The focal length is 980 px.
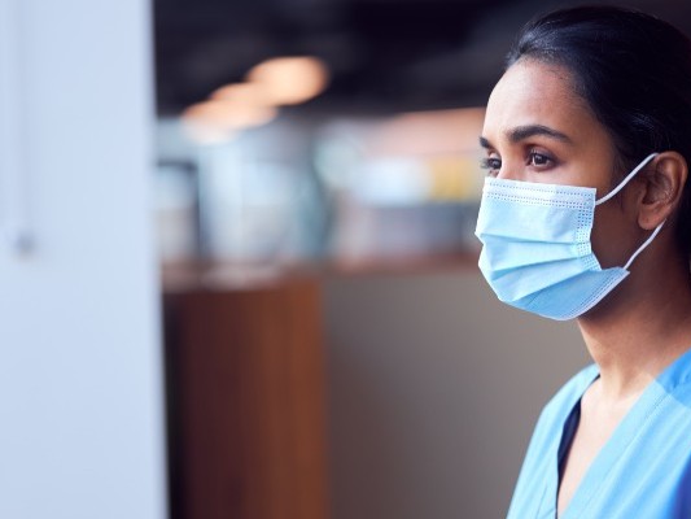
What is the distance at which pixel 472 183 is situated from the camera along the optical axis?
9593 millimetres

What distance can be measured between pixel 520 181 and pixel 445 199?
865cm

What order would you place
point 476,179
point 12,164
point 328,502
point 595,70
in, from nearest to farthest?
point 595,70, point 12,164, point 328,502, point 476,179

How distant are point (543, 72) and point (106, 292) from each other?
1.03 metres

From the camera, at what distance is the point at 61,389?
1798mm

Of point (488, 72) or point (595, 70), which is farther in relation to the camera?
point (488, 72)

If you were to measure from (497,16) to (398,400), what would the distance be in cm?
361

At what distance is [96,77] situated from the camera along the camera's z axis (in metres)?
1.78

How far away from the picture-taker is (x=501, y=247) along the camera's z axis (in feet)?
3.83

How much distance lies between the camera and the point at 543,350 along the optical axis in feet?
8.06

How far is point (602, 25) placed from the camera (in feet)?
3.39

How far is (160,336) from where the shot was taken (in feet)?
5.97

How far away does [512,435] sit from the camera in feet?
8.16

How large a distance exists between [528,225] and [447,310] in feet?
4.71

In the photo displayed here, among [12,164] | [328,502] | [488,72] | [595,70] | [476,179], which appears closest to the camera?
[595,70]

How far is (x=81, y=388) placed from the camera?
180cm

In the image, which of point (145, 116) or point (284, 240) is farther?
point (284, 240)

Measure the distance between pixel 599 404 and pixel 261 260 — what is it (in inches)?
297

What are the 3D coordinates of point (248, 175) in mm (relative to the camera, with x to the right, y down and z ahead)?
(-1066, -917, 10735)

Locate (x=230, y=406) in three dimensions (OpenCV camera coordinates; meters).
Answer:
(-0.29, 0.37, 2.45)

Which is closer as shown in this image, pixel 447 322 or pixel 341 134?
pixel 447 322

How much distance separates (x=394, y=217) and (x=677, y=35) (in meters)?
8.86

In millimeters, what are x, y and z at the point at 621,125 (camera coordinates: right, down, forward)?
(287, -140, 1016)
